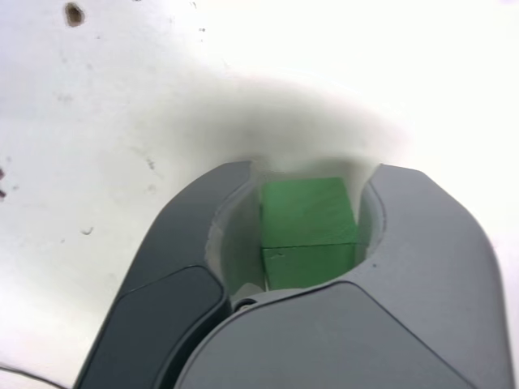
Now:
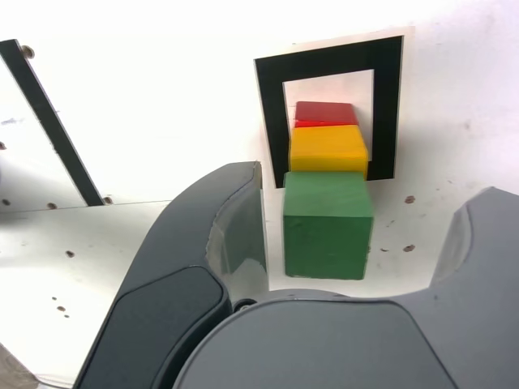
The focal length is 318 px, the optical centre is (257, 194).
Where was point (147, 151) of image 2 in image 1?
out of view
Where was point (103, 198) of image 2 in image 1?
out of view
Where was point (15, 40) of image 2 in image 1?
out of view
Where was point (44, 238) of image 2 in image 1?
out of view
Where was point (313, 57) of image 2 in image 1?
out of view
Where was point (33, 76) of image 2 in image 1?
out of view
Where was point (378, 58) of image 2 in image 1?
out of view
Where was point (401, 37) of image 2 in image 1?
out of view
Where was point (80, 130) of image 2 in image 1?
out of view
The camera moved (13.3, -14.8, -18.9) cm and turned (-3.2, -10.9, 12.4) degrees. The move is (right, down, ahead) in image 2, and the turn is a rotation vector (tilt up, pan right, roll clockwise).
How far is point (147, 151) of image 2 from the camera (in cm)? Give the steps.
Match in image 1: out of view, so can't triangulate
Depth ~ 27.0 cm
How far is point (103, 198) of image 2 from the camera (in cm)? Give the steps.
Match in image 1: out of view, so can't triangulate
Depth ~ 30.5 cm
